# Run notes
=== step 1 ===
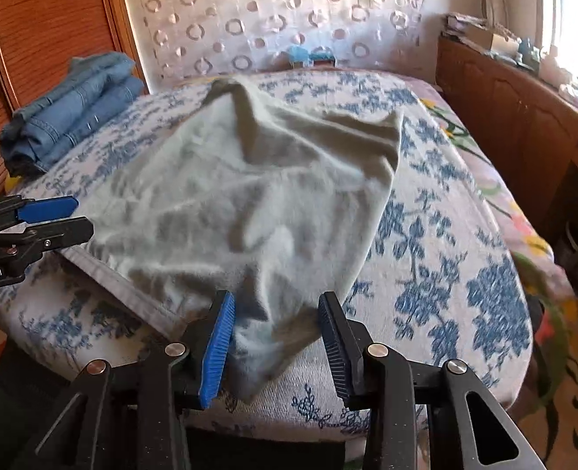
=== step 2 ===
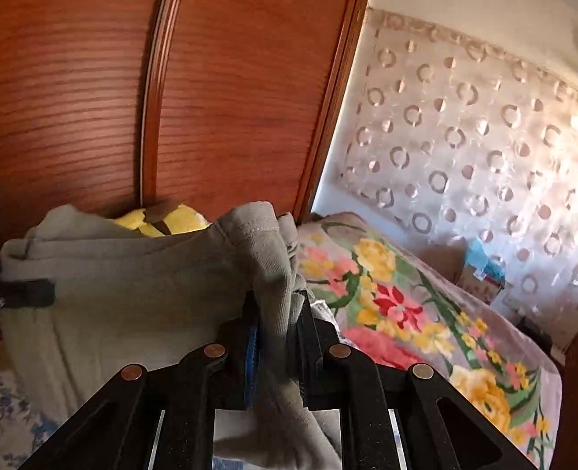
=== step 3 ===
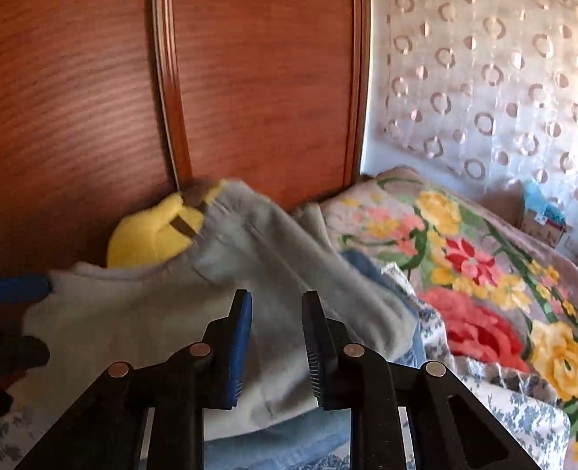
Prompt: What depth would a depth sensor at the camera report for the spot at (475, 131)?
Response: about 1292 mm

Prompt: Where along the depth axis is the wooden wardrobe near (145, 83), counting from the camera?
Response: about 505 mm

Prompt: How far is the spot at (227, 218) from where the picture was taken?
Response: about 175 mm

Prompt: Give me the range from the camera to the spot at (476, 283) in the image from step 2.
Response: about 1299 mm

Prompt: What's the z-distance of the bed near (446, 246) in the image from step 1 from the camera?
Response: about 144 mm

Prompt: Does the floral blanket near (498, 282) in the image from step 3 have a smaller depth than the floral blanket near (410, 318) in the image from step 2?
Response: yes

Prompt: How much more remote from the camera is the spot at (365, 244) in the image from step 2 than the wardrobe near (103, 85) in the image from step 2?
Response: about 654 mm

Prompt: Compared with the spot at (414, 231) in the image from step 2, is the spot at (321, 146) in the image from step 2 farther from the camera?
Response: no

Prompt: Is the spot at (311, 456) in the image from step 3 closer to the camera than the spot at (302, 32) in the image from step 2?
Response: yes

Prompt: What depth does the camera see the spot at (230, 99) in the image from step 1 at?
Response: about 249 mm

